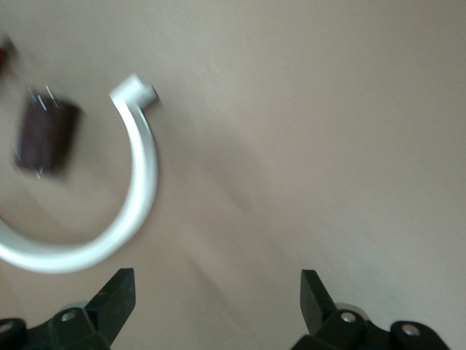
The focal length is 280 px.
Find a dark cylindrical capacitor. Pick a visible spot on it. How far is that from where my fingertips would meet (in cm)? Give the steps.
Where the fingertips would meet: pixel (217, 284), depth ≈ 16.4 cm
Dark cylindrical capacitor: pixel (46, 138), depth ≈ 21.0 cm
Ahead = object depth − fingertip depth = 21.0 − 16.4 = 4.6 cm
Right of the fingertips ≈ -13.2 cm
Down from the fingertips ≈ -9.2 cm
Total distance = √(ahead² + right² + down²) = √(4.6² + (-13.2)² + (-9.2)²) = 16.7 cm
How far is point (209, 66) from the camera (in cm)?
21.7
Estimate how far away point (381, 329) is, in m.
0.10
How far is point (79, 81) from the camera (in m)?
0.23
